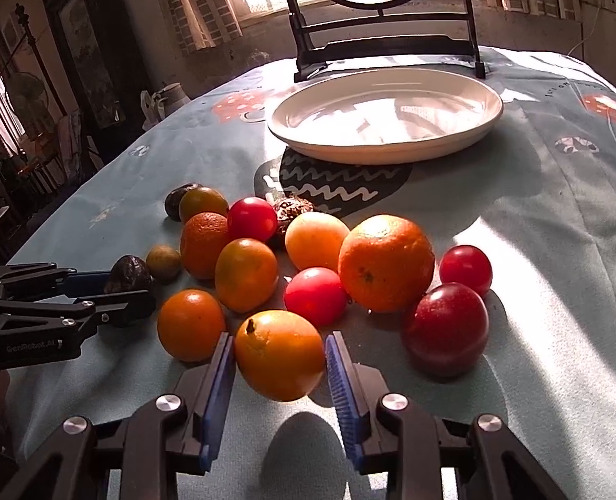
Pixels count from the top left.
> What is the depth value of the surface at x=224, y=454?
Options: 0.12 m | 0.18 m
0.12 m
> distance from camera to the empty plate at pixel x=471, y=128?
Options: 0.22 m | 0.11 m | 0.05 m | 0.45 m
0.22 m
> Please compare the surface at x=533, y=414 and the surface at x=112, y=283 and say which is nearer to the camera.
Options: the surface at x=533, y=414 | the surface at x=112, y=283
the surface at x=533, y=414
